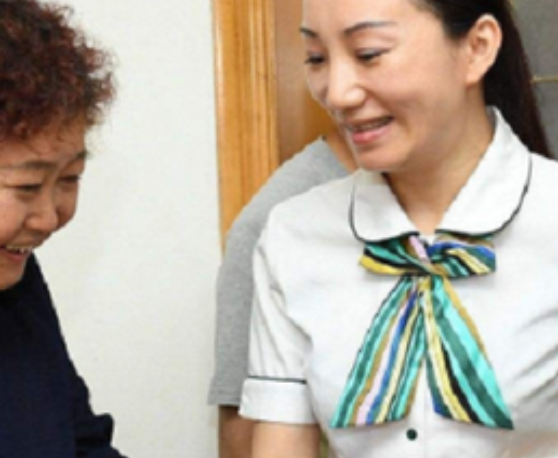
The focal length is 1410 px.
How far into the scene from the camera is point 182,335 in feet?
8.24

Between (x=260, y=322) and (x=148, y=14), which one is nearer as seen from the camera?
(x=260, y=322)

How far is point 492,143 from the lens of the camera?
1.70 metres

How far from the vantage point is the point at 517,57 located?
175 centimetres

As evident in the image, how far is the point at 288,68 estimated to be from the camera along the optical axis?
8.63 ft

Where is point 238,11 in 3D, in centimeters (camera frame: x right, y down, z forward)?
(-7, -38, 249)

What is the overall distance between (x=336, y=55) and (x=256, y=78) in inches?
34.8

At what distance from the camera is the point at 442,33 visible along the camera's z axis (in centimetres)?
163

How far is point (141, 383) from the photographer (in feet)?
8.20

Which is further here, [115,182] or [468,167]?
[115,182]

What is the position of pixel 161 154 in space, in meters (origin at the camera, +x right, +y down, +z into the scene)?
(-0.20, -0.13, 2.50)

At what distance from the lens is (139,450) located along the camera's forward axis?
8.17 ft

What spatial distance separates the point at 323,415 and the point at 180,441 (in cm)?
86

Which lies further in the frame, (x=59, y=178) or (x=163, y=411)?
(x=163, y=411)

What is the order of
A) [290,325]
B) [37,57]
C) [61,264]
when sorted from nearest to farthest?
[37,57]
[290,325]
[61,264]

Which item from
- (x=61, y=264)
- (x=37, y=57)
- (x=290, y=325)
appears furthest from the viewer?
(x=61, y=264)

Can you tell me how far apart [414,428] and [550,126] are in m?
1.19

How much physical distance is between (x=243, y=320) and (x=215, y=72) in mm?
582

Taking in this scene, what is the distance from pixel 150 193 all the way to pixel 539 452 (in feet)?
3.48

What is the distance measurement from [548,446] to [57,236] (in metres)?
1.12

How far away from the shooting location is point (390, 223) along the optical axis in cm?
167

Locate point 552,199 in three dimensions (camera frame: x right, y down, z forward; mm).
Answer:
(323, -35, 1658)

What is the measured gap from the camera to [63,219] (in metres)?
1.53
